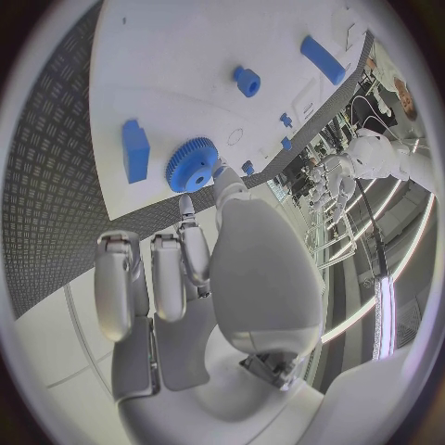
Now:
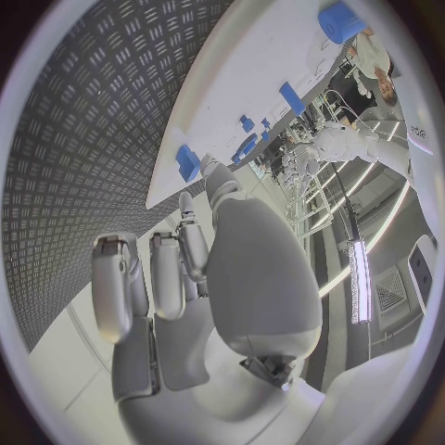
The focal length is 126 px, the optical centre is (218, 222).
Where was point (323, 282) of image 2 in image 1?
[340, 318]
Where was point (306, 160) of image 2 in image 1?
[339, 176]
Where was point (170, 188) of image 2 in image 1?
[131, 189]
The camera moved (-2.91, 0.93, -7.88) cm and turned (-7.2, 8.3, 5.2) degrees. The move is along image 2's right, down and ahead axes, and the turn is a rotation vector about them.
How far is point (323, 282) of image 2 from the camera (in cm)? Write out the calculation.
Same point in image 1: (340, 318)
Lens distortion: too large to triangulate
Depth: about 191.6 cm
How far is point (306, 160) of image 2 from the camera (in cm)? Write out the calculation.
Same point in image 1: (339, 176)
Lens distortion: too large to triangulate
Depth: about 31.2 cm
